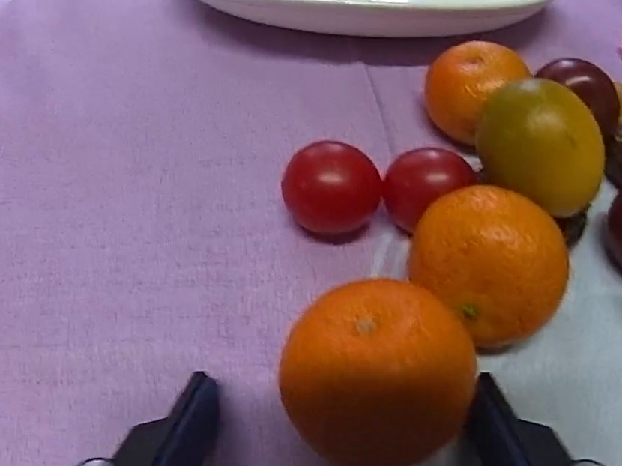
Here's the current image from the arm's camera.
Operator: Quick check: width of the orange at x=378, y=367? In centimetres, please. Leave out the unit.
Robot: 4.2
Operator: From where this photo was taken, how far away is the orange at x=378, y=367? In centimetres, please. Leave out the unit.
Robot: 9.1
